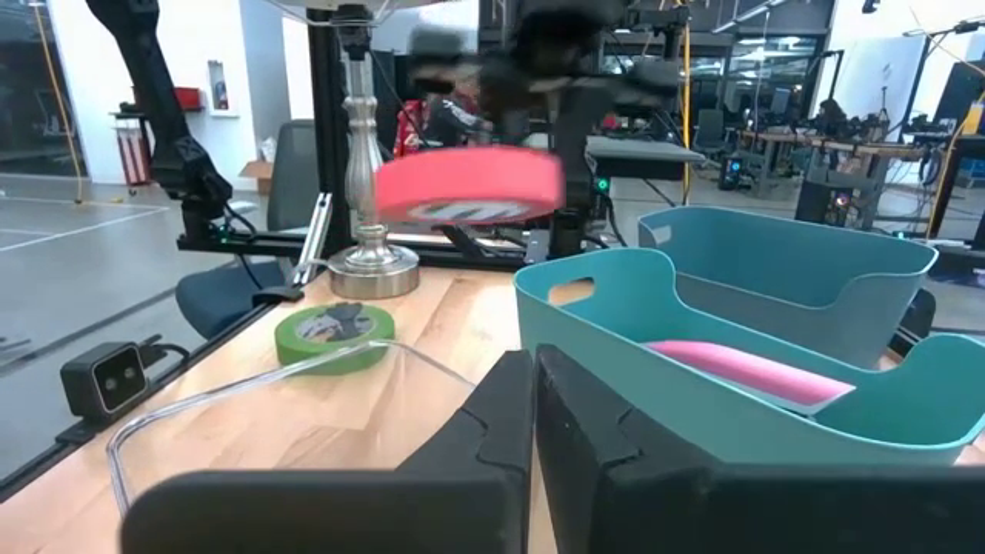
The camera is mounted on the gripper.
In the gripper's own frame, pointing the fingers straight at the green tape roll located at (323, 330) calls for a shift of 17.9 centimetres to the left and 17.1 centimetres down.
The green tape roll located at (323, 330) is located 44.0 centimetres from the end effector's fingertips.
